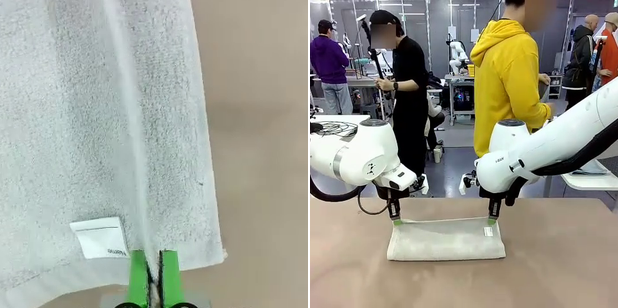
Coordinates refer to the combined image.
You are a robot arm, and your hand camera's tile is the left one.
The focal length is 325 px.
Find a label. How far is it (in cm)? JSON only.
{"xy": [99, 237], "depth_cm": 18.5}
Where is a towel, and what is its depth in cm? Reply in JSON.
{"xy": [27, 131], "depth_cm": 16.2}
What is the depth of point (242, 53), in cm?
16.7
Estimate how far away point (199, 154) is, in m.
0.181
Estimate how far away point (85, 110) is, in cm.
16.0
